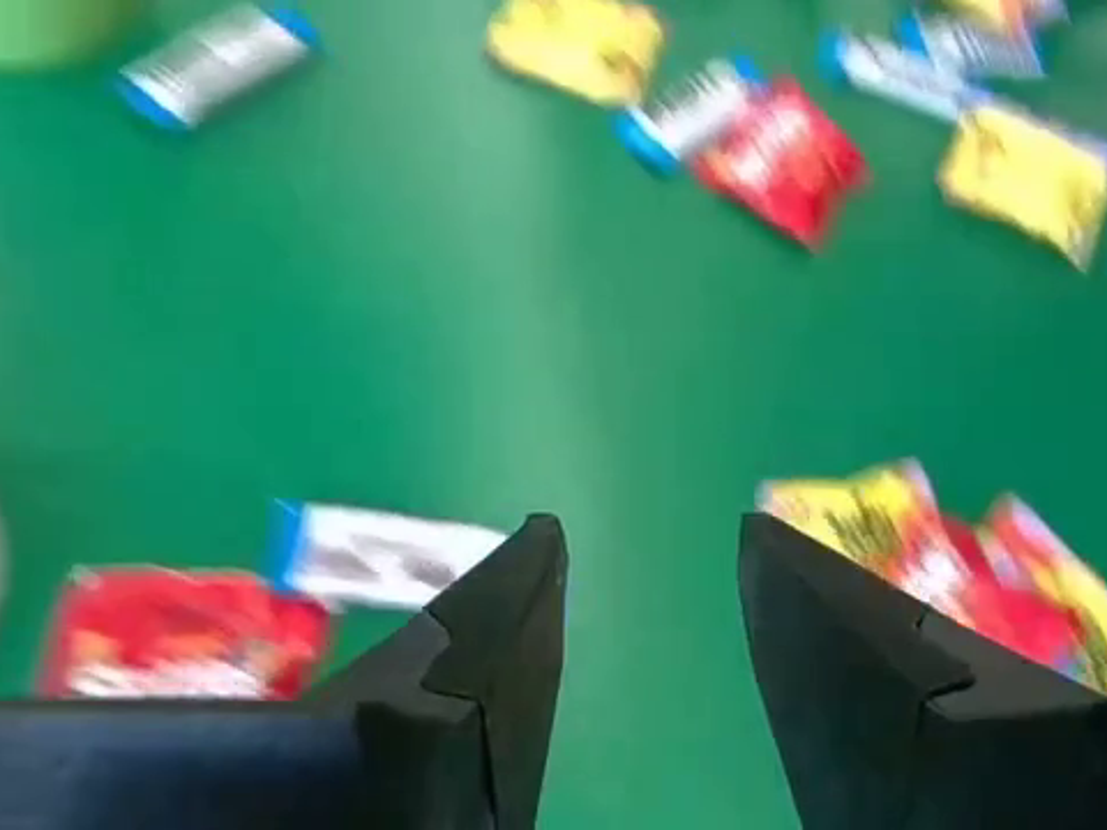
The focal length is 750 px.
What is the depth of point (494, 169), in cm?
35.3
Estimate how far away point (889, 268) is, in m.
0.362
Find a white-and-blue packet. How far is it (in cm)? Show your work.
Pixel: (381, 554)
Endpoints: (380, 608), (392, 512)
Apparent size = sqrt((392 - 380)^2 + (608 - 512)^2) = 97 px
Physical size ≈ 3.3 cm
Depth = focal length * physical size / apparent size = 750 * 3.3 / 97 = 25.5 cm
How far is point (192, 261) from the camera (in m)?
0.309
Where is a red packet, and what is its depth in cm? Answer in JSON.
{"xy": [174, 635], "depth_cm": 24.2}
